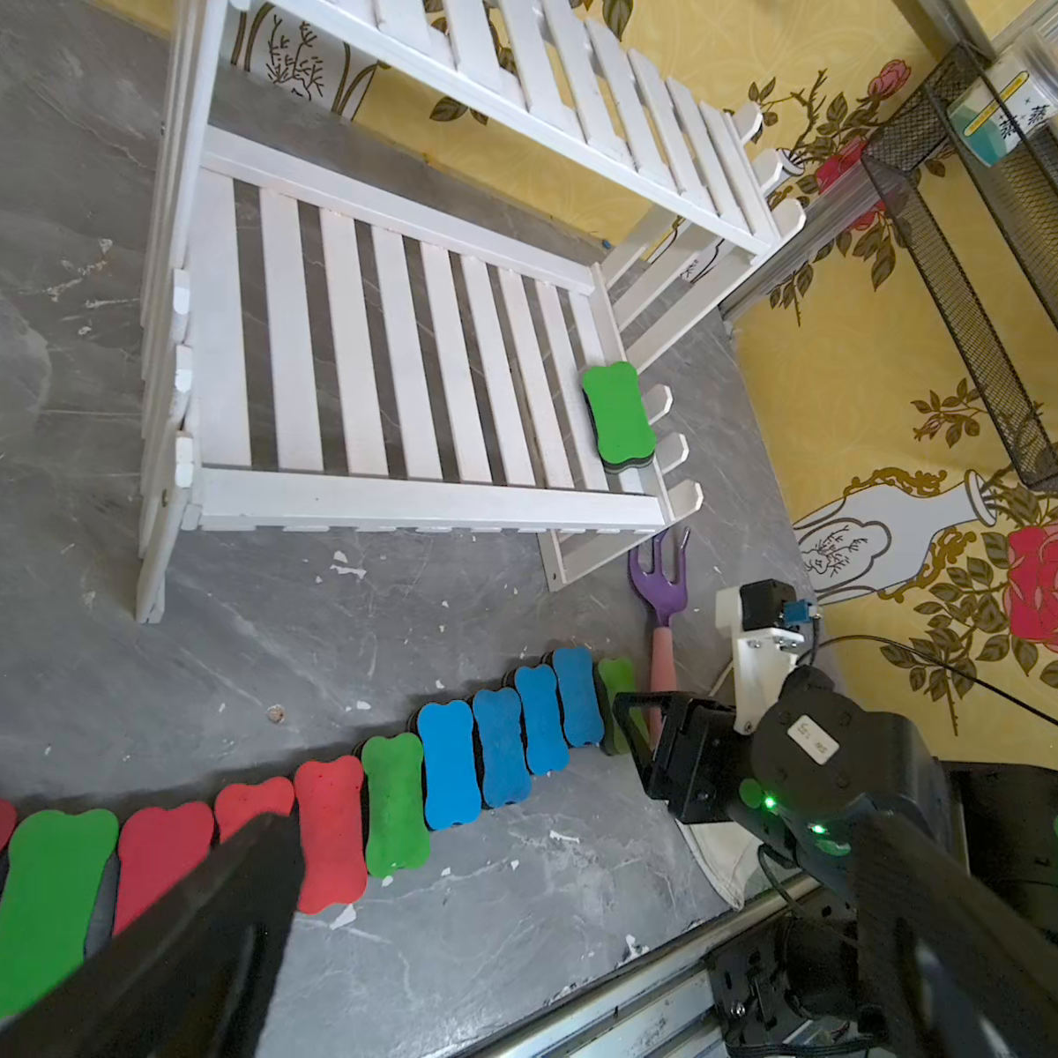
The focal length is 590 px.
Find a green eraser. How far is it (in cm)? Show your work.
Pixel: (613, 383)
Edges: (607, 365), (632, 465)
Apparent size = sqrt((632 - 607)^2 + (465 - 365)^2) = 103 px
True size: about 7.2 cm
Distance from the camera = focal length * true size / apparent size = 590 * 7.2 / 103 = 41.2 cm
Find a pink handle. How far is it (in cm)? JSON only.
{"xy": [660, 641], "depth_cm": 54.6}
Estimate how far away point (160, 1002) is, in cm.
6.9
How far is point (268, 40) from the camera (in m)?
0.54
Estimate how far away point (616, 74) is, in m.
0.30
